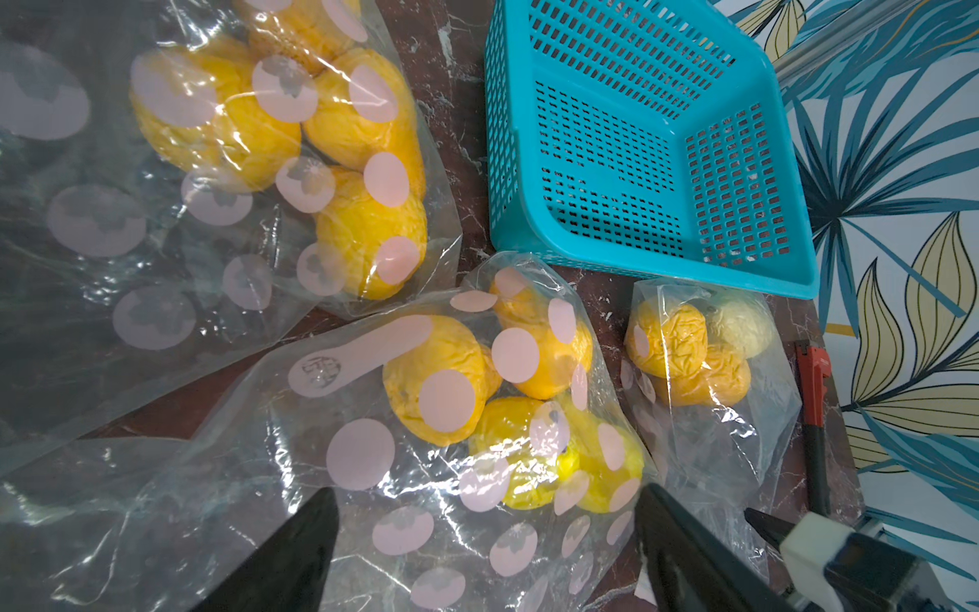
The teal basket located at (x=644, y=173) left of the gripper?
Nope
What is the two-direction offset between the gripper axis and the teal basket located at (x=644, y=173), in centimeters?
To center the teal basket located at (x=644, y=173) on the tool axis, the gripper moves 18.4 cm to the right and 3.5 cm up.
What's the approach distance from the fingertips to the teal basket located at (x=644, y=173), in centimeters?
The teal basket located at (x=644, y=173) is 36.5 cm ahead.
